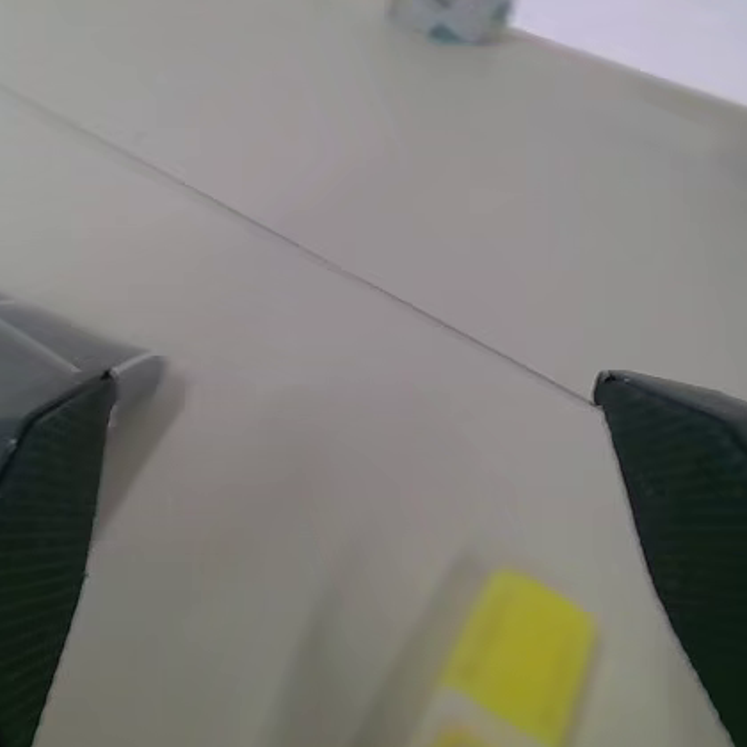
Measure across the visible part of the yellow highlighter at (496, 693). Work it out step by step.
True span ≈ 3.0 cm
Opposite edges: (440, 669), (573, 726)
Span in pixels = √((573 - 440)² + (726 - 669)²) = 145 px
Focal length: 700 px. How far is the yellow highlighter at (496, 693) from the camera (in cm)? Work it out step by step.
Depth = focal length × true span / span in pixels = 700 × 3.0 / 145 = 14.5 cm
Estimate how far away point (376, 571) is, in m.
0.18
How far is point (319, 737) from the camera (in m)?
0.15
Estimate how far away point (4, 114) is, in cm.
36.4
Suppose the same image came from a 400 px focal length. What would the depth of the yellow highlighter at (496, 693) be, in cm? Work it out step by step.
Depth = focal length × true span / span in pixels = 400 × 3.0 / 145 = 8.3 cm
